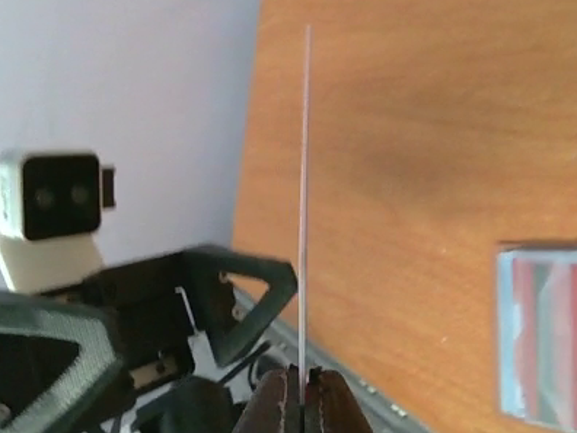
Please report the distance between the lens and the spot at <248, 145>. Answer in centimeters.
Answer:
The distance from the camera to the spot at <248, 145> is 69.2 cm.
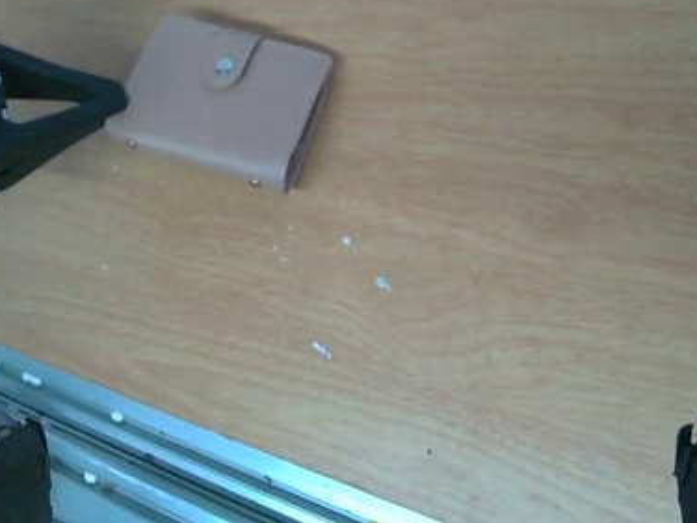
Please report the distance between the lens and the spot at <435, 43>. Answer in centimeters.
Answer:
The distance from the camera to the spot at <435, 43> is 36.0 cm.
